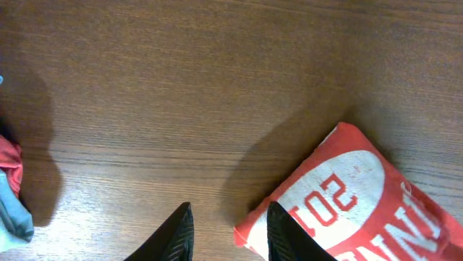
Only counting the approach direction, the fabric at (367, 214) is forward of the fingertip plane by 2.3 in.
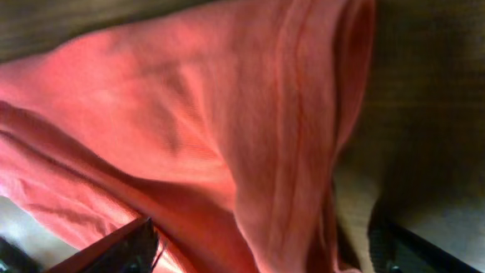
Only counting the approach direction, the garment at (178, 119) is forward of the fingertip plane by 1.5 in.
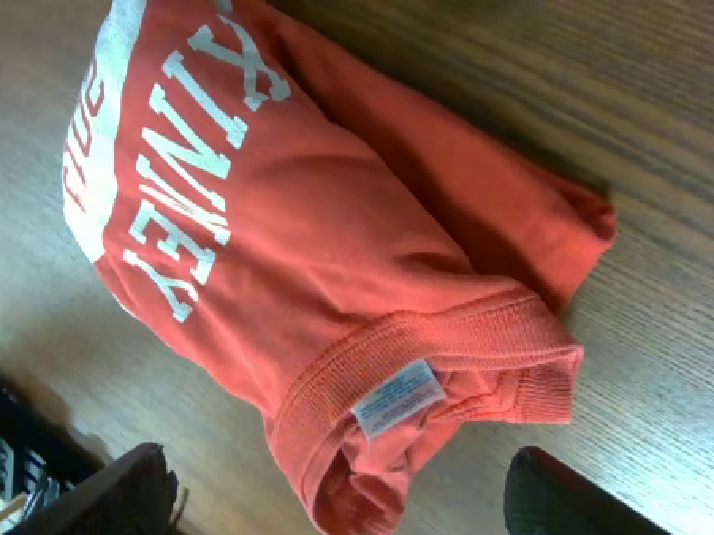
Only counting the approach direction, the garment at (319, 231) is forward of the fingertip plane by 3.7 in.
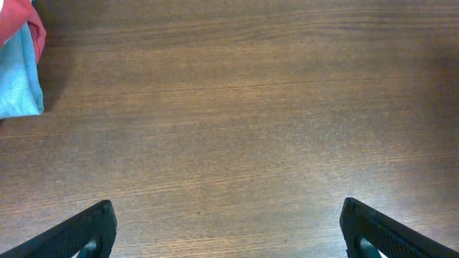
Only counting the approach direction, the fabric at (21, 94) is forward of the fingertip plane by 5.7 in.
